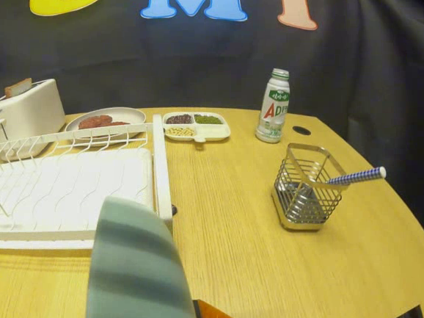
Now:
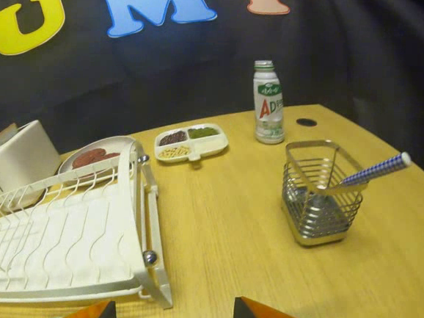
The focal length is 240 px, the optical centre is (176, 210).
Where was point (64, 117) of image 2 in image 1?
[76, 81]
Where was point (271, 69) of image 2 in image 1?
[285, 78]
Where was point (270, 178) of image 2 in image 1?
[263, 170]
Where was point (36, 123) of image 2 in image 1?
[52, 82]
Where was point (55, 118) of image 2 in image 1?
[67, 81]
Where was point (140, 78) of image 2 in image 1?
[159, 59]
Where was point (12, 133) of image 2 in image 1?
[27, 86]
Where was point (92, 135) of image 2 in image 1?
[101, 102]
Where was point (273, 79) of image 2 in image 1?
[285, 87]
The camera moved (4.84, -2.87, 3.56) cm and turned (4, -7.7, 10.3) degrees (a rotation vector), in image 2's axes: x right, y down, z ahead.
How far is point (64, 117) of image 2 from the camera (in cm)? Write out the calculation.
Same point in image 1: (76, 81)
Lens distortion: too large to triangulate
Depth ≈ 69.4 cm
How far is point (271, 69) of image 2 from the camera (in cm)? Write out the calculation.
Same point in image 1: (285, 78)
Lens distortion: too large to triangulate
Depth ≈ 33.9 cm
